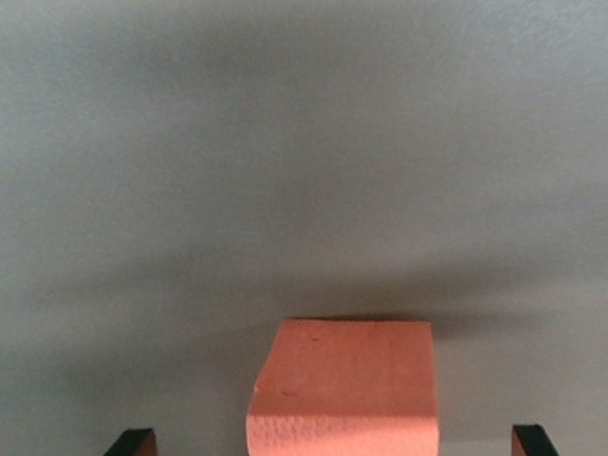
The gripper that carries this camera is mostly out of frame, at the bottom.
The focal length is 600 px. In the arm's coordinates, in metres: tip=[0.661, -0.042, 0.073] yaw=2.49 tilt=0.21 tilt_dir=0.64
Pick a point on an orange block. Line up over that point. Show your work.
Orange block: at (342, 417)
Going straight down, the gripper lands at: (343, 392)
Error right in the picture ≈ 0.000 m
Error up in the picture ≈ -0.004 m
Picture right, in the arm's axes = (cos(yaw), sin(yaw)) = (cos(2.49), sin(2.49)) = (-0.795, 0.606)
Picture up, in the arm's axes = (-sin(yaw), cos(yaw)) = (-0.606, -0.795)
Move = error right * picture right + error up * picture up = 0.000 * (-0.795, 0.606) + (-0.004) * (-0.606, -0.795) = (0.002, 0.003) m
Target = tip + move = (0.661, -0.042) + (0.002, 0.003) = (0.663, -0.039) m
Length of the move = sqrt(0.002^2 + 0.003^2) = 0.004 m
Lined up to begin with (within 0.02 m)? 0.004 < 0.02, so yes
